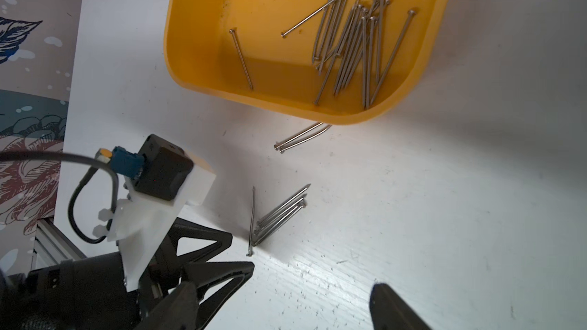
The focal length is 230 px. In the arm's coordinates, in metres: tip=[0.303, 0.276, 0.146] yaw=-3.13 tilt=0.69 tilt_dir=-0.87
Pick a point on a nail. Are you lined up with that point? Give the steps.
Nail: pixel (231, 31)
Where the gripper would land if lowered straight down: (350, 228)
Gap right in the picture ~ -0.134 m
Gap up in the picture ~ 0.203 m
Picture right, in the arm's axes = (cos(yaw), sin(yaw)) = (cos(-3.13), sin(-3.13)) = (-1.000, -0.012)
Picture up, in the arm's axes = (-sin(yaw), cos(yaw)) = (0.012, -1.000)
Move = gap right * picture right + gap up * picture up = -0.134 * (-1.000, -0.012) + 0.203 * (0.012, -1.000) = (0.136, -0.201) m
New position = tip + move = (0.303, 0.276) + (0.136, -0.201) = (0.439, 0.075) m
Distance to move = sqrt(0.136**2 + (-0.201)**2) = 0.243 m
Lined up (within 0.02 m)? 0.243 >= 0.02, so no
